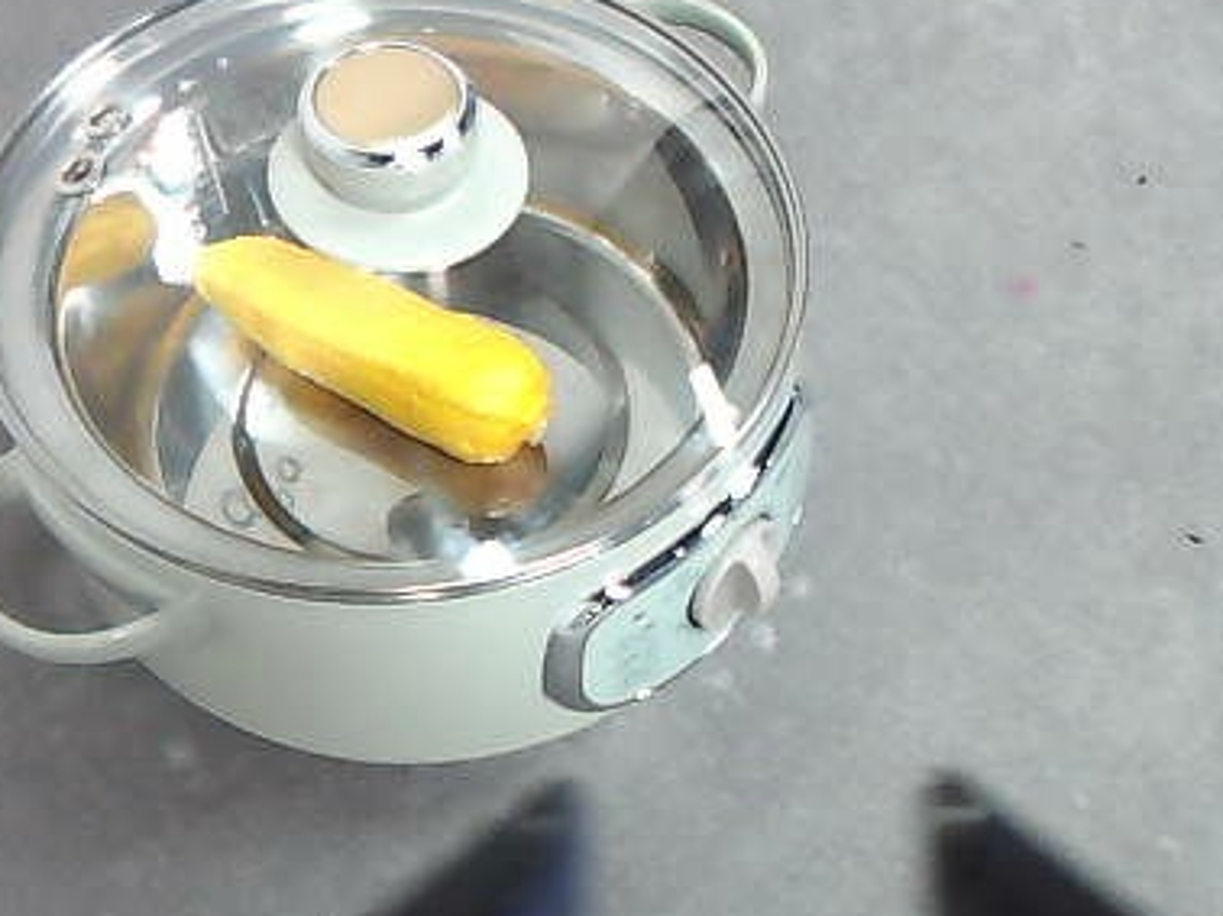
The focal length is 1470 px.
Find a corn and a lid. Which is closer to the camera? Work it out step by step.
Corn: at (444, 377), depth: about 46.8 cm
Lid: at (480, 134), depth: about 40.5 cm
Depths: 40.5 < 46.8
Answer: lid
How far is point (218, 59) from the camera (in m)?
0.464
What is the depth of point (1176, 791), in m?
0.517
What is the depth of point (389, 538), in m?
0.493
